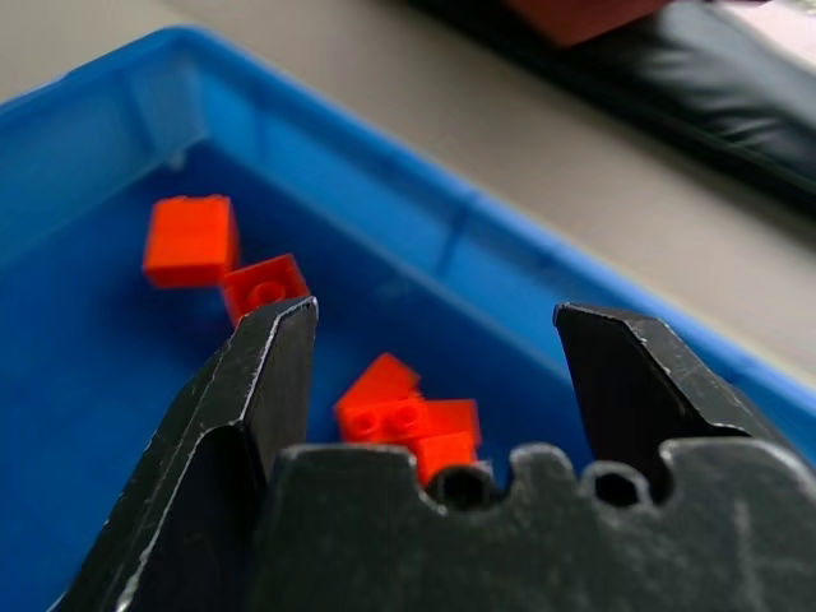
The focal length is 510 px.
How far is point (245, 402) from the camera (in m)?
0.064
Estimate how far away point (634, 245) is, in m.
0.281
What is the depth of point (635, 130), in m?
0.328
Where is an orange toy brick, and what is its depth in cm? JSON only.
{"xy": [191, 249], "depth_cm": 20.7}
